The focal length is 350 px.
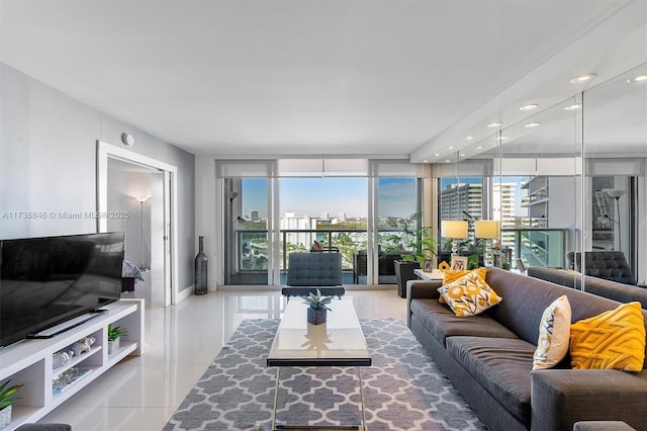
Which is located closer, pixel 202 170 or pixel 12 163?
pixel 12 163

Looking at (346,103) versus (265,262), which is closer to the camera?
(346,103)

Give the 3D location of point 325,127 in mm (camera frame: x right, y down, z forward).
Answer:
(19, -1113, 4422)

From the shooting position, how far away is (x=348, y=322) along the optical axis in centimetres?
311

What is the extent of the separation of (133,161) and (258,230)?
2.55 metres

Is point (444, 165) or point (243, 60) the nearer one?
point (243, 60)

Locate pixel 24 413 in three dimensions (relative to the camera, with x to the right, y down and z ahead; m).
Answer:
(-1.87, 1.24, 2.18)

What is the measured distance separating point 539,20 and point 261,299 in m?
4.95

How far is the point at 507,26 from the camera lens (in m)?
2.06

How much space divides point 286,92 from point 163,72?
101cm

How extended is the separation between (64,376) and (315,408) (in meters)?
1.90

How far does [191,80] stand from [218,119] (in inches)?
46.8

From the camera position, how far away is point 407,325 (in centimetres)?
404

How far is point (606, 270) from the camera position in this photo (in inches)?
108

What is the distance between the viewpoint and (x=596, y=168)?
9.25 feet

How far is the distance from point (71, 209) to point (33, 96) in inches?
38.8

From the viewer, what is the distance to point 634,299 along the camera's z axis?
2.40 m

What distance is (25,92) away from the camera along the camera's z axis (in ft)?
8.90

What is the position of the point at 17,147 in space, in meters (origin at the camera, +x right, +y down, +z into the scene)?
(-2.31, -0.52, 2.63)

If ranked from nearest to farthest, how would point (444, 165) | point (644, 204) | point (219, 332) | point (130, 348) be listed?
point (644, 204) → point (130, 348) → point (219, 332) → point (444, 165)

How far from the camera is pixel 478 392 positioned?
7.25 feet

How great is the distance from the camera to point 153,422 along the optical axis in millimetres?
2316

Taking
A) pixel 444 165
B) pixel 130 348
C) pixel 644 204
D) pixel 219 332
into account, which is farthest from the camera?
pixel 444 165
